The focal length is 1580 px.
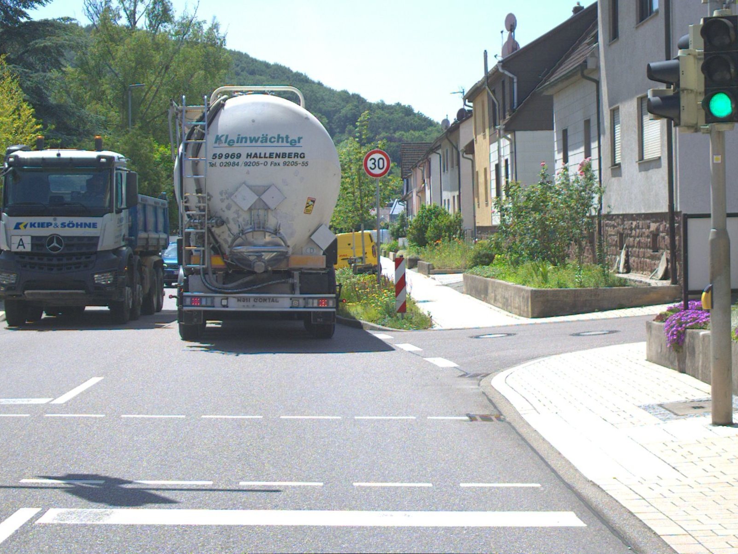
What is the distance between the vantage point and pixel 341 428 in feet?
44.1

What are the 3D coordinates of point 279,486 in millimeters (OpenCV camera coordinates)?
(-575, 1336, 10130)

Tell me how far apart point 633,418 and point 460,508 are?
431cm

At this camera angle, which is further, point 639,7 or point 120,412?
point 639,7

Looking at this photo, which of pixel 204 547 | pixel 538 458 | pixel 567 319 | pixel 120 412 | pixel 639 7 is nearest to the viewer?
pixel 204 547

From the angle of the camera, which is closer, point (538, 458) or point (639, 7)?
point (538, 458)

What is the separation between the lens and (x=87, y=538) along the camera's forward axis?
27.0 feet

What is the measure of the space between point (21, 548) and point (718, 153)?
2194cm

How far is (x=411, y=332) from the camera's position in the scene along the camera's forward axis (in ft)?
88.1

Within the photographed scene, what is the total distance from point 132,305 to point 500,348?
11.4 m

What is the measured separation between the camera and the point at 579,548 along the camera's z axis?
8090 mm

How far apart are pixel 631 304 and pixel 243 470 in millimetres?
18364

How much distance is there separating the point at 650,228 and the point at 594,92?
7750 millimetres

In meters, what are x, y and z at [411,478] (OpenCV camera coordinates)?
(0.29, 1.34, 10.61)

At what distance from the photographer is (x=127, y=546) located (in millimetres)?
8144

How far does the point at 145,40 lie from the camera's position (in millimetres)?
79393

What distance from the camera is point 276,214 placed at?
22.9 metres

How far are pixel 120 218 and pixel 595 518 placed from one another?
22.5 m

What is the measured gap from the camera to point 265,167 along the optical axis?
22.9 metres

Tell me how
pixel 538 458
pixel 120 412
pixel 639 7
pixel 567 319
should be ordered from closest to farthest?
1. pixel 538 458
2. pixel 120 412
3. pixel 567 319
4. pixel 639 7

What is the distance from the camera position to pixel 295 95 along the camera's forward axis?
921 inches

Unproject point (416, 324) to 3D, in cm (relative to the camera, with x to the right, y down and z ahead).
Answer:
(86, 85, 2856)

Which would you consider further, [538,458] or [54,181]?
[54,181]
